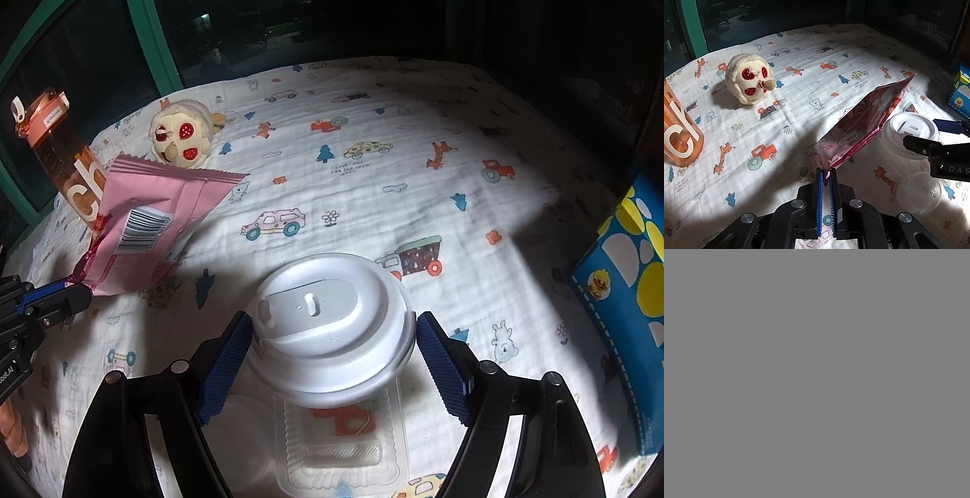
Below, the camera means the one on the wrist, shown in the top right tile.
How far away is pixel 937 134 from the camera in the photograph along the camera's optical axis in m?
0.17

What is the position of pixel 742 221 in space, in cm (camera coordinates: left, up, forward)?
(3.6, -4.5, 6.0)

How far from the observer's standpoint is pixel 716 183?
0.581ft

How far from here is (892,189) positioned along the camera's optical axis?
6.87 inches

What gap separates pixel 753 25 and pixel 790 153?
0.39 m

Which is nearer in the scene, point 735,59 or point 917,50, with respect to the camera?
point 735,59

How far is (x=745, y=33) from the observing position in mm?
373

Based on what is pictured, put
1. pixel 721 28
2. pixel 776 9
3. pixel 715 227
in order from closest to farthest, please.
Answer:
pixel 715 227 → pixel 721 28 → pixel 776 9

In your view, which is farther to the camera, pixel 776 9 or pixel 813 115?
pixel 776 9

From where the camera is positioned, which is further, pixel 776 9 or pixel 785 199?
pixel 776 9

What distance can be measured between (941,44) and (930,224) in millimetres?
596

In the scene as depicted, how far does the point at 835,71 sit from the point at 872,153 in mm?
204

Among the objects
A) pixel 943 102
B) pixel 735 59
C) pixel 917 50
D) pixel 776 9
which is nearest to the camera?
pixel 735 59

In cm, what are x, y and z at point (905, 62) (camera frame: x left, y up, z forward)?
(-25.0, 18.1, 38.7)

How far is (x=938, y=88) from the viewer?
315 mm

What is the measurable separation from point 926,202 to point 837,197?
16.4 centimetres

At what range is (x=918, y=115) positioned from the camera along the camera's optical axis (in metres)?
0.20

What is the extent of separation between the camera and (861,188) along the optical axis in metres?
0.18

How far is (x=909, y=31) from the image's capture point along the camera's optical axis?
0.48 meters

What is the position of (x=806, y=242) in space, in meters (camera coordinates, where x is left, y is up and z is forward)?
(0.013, -0.125, 0.137)

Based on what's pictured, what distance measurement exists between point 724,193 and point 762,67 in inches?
7.72

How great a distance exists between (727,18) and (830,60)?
0.989 feet

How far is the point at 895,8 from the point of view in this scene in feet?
1.52
